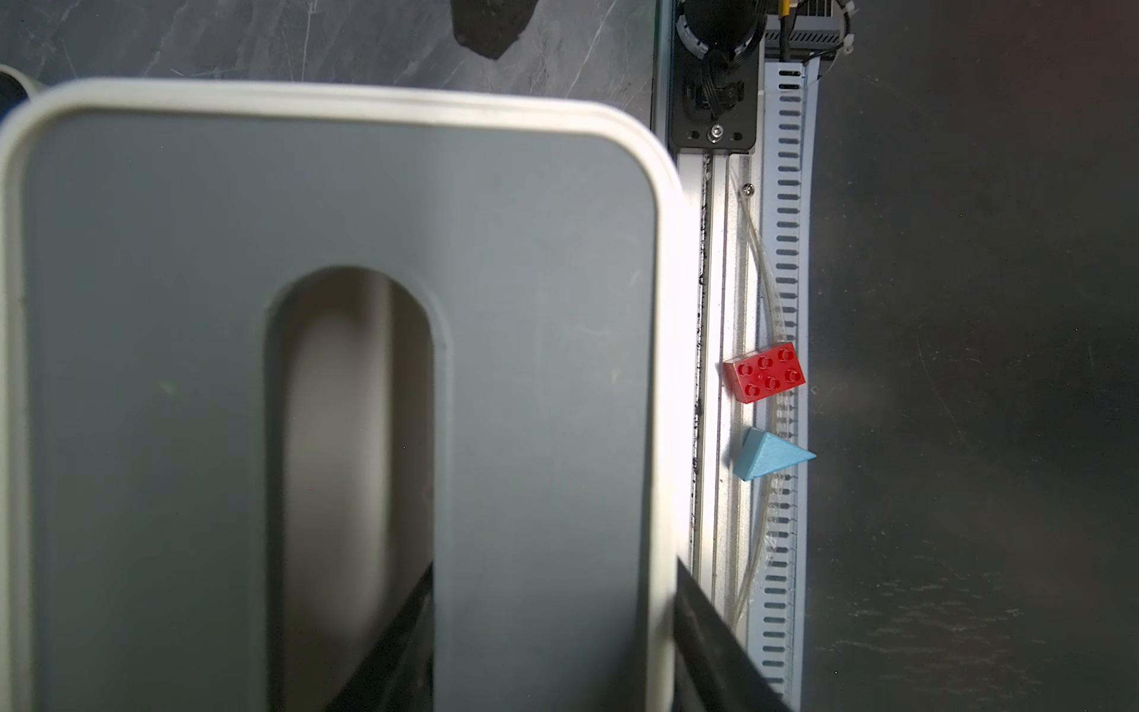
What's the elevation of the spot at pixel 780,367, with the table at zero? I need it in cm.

2

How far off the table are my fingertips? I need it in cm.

24

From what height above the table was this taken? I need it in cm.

33

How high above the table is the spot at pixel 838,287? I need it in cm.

0

